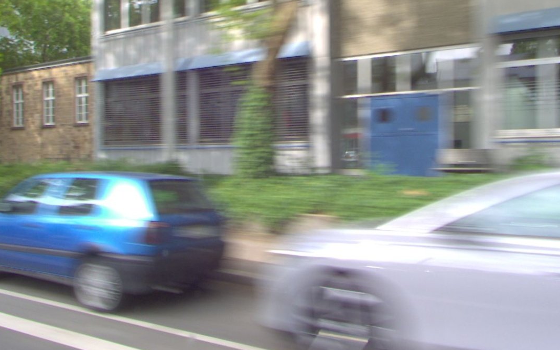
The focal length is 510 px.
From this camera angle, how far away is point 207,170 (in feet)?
43.1

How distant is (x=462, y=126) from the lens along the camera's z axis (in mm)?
26944

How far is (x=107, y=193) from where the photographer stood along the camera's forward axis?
5.46 meters

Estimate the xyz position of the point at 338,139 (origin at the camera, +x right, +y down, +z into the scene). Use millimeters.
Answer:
(1609, -942, 14227)

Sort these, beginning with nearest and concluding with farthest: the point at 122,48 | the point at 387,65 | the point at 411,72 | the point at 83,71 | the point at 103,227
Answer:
the point at 103,227
the point at 387,65
the point at 411,72
the point at 122,48
the point at 83,71

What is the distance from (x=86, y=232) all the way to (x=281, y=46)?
5.85m

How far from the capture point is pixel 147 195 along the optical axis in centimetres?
524

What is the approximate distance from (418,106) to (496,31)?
2.63 meters

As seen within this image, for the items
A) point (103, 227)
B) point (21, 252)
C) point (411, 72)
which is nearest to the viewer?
point (103, 227)

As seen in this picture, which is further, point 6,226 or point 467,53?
point 467,53

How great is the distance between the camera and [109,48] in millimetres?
17814

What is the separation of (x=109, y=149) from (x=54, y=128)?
20974 mm

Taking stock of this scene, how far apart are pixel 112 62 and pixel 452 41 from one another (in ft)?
37.2

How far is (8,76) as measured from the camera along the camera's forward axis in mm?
38688

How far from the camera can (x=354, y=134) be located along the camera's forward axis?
51.2ft

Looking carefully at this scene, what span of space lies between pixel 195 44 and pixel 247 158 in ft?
21.9

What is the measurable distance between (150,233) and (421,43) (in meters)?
9.88

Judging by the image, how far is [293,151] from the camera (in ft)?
46.6

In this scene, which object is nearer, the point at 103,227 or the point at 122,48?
the point at 103,227

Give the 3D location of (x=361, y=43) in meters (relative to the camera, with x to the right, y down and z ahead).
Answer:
(2.16, -3.38, 13.73)

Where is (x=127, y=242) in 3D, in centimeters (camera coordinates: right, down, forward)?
(-151, 64, 509)

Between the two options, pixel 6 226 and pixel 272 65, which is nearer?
pixel 6 226

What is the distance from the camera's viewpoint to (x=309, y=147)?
1387cm
